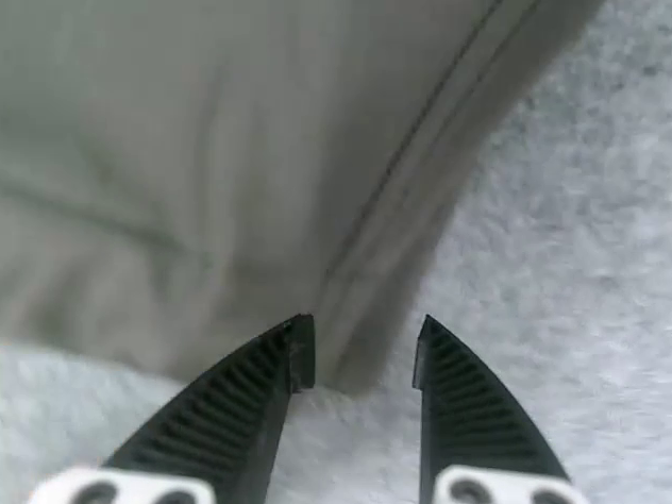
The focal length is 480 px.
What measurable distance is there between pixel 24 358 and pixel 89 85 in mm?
104

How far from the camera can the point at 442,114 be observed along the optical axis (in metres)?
0.12

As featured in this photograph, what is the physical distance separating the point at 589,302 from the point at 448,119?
0.241 ft

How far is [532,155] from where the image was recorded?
130 mm

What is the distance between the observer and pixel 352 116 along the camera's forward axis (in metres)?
0.12

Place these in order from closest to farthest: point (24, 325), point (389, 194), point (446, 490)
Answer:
1. point (446, 490)
2. point (389, 194)
3. point (24, 325)

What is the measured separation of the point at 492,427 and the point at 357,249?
0.06m

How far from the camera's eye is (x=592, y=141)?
12.8 centimetres

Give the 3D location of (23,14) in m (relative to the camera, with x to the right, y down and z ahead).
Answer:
(-0.080, -0.061, 0.123)

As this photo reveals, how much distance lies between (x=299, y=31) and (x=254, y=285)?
0.07 m

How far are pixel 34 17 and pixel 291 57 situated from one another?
6.8 centimetres

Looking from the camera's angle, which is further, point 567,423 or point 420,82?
point 567,423

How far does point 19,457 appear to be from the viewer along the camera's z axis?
0.629 feet

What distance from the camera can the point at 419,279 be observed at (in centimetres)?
14.8

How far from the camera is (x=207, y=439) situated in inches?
3.47

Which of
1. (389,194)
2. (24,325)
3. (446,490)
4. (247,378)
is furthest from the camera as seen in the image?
(24,325)

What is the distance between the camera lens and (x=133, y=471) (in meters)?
0.08

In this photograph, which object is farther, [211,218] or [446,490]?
[211,218]

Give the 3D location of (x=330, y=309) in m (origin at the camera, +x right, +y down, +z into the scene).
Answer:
(-0.002, 0.018, 0.145)

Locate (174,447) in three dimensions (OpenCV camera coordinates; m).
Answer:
(-0.028, 0.034, 0.085)

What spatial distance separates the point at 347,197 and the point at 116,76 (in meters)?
0.07

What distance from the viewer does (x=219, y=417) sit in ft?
0.31

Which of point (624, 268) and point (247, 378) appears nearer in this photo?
point (247, 378)
